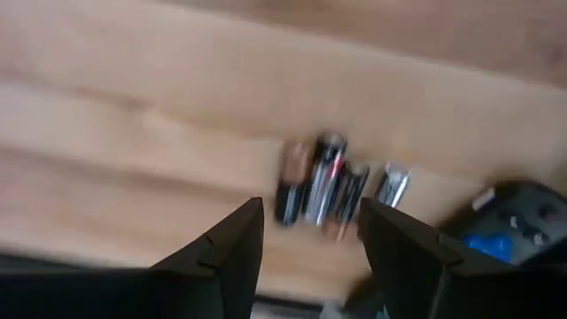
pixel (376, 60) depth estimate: 12 cm
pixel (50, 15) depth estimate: 12 cm
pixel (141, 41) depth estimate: 12 cm
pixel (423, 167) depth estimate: 15 cm
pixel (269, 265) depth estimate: 20 cm
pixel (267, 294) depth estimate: 22 cm
